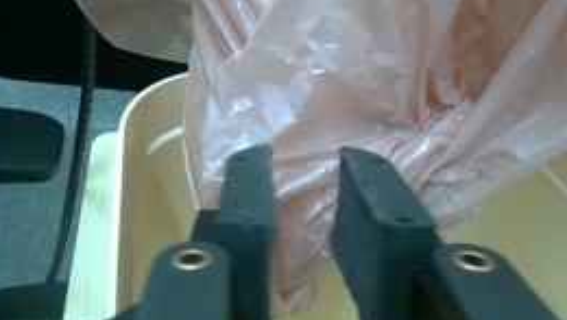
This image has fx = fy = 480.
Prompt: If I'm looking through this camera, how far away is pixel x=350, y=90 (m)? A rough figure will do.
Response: 0.13 m.

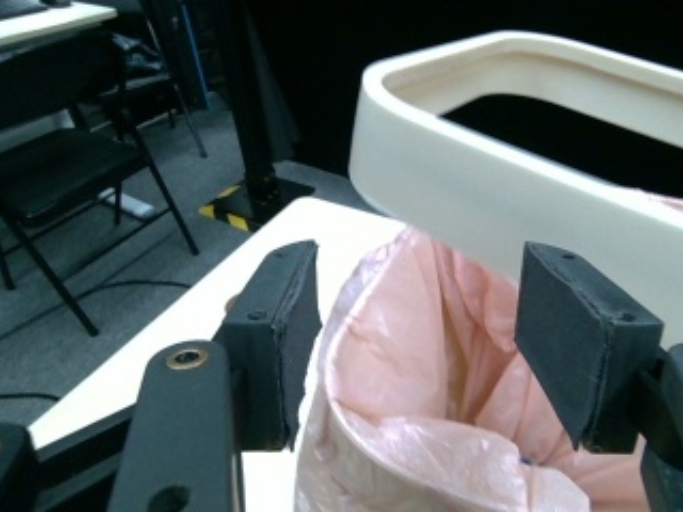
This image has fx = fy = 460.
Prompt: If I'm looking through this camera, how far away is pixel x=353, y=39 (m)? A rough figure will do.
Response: 1.34 m.

